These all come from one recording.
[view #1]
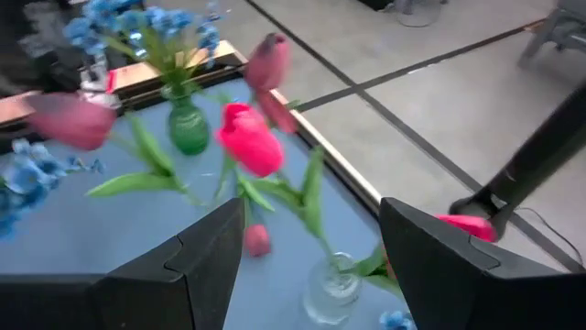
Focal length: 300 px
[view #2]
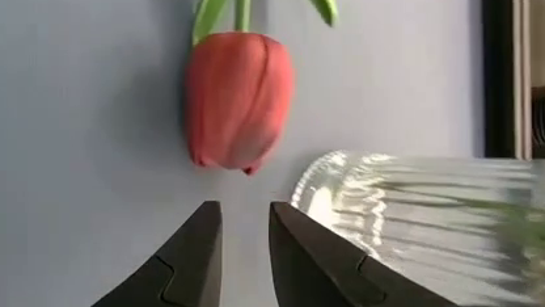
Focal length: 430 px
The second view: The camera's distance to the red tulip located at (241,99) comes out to 12.2 cm.
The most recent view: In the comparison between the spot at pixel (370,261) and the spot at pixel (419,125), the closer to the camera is the spot at pixel (370,261).
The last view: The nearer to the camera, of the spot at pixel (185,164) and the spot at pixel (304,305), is the spot at pixel (304,305).
